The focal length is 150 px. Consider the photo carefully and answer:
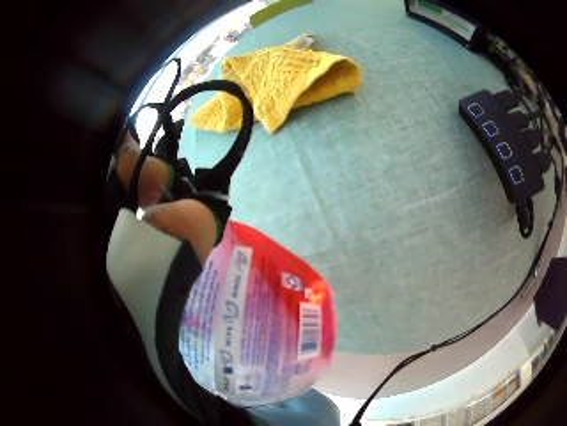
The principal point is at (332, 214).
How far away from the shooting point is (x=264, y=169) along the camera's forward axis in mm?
137

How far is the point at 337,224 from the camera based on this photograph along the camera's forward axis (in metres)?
0.12

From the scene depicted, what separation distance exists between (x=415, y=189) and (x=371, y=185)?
0.04 meters

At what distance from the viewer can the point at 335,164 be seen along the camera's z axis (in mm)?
115

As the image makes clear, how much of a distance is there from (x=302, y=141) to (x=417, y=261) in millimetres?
149

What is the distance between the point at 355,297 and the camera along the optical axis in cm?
13.3

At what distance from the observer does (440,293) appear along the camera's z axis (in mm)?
107

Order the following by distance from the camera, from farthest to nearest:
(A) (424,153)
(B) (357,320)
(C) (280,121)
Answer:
(B) (357,320), (C) (280,121), (A) (424,153)

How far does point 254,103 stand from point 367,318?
0.882 feet

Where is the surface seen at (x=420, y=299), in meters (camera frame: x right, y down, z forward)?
(0.090, 0.086, 0.114)

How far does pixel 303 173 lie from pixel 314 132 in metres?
0.04

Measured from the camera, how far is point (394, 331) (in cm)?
12.8

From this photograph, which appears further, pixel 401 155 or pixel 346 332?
pixel 346 332

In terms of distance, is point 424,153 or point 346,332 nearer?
point 424,153

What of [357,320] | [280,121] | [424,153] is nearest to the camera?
[424,153]

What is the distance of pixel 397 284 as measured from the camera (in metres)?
0.12

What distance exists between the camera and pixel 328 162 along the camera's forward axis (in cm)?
11.7

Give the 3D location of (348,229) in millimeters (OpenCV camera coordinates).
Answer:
(13, 13, 122)

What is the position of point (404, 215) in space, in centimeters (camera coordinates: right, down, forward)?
(5.7, 0.1, 10.6)

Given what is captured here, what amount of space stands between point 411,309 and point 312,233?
0.13 meters

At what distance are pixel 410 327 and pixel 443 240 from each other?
0.12 m

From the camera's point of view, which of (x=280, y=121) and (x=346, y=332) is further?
(x=346, y=332)

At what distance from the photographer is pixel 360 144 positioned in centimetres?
10.6
